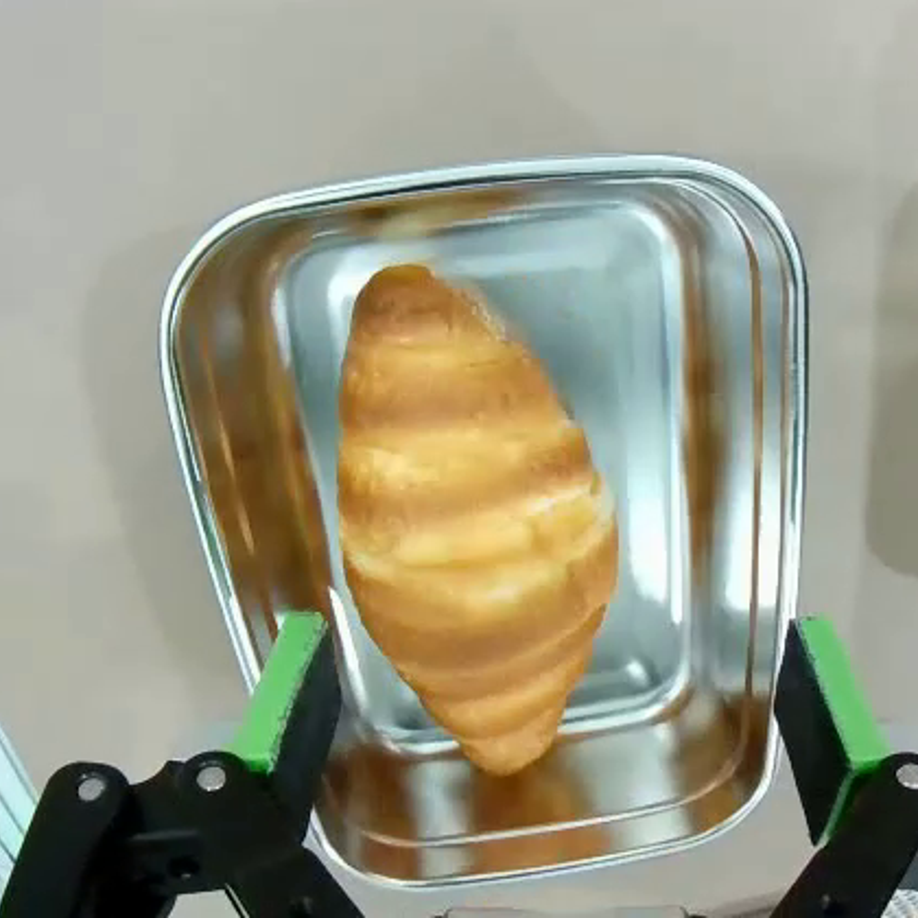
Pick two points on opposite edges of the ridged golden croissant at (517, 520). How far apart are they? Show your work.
Actual span ≈ 6.6 cm
Edge pixels: (339, 520), (615, 520)
Span in the image = 615 - 339 = 276 px
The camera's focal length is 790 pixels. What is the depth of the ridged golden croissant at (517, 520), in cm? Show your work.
Distance = focal length * actual span / span in the image = 790 * 6.6 / 276 = 18.9 cm
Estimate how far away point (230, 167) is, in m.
0.180
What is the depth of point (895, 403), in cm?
22.8
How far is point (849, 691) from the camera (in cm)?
10.8
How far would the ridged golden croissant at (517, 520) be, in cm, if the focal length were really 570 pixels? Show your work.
Distance = focal length * actual span / span in the image = 570 * 6.6 / 276 = 13.6 cm
